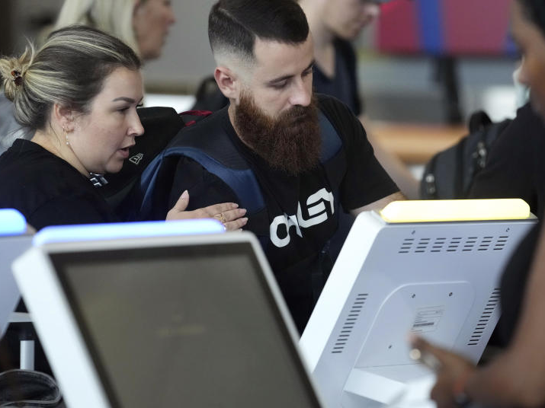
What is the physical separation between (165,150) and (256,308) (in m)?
1.92

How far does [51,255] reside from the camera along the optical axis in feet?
8.70

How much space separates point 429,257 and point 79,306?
3.32 feet

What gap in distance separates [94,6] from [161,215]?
2.20 meters

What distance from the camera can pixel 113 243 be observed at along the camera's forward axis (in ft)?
9.08

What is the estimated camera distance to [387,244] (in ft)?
11.0

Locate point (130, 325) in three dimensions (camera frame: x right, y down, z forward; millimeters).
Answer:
(-183, 157, 2714)

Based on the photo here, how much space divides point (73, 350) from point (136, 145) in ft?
9.70

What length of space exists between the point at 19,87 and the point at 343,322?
6.18ft

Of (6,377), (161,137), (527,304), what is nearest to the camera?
(527,304)

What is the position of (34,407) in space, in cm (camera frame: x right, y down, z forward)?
(-43, 37, 383)

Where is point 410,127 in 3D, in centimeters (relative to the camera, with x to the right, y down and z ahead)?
(126, -70, 1917)

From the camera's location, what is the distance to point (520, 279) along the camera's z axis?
2.78 metres

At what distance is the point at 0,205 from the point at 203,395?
6.37ft

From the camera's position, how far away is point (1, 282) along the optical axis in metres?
3.06

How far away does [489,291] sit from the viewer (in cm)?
382

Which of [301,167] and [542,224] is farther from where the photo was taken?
[301,167]

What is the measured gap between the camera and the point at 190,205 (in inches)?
184

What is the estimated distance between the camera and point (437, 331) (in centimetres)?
383

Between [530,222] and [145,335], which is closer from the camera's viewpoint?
[145,335]

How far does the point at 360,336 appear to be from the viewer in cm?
358

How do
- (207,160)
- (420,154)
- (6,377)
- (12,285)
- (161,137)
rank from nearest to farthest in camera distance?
(12,285) → (6,377) → (207,160) → (161,137) → (420,154)

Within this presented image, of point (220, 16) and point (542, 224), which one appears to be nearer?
point (542, 224)
